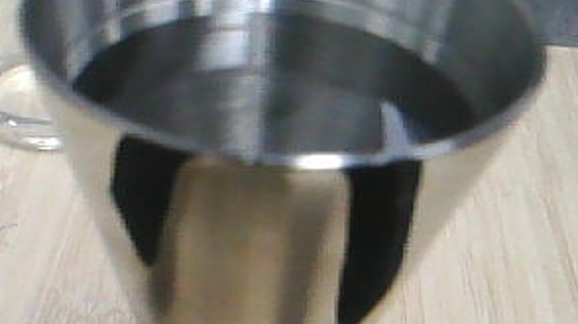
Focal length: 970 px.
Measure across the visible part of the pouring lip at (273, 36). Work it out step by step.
True size ≈ 4.9 cm
Edges: (18, 11), (544, 64)
Size in pixels = √((544 - 18)² + (64 - 11)²) = 529 px
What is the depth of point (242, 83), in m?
0.108
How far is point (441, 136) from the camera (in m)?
0.097
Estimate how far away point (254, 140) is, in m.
0.103
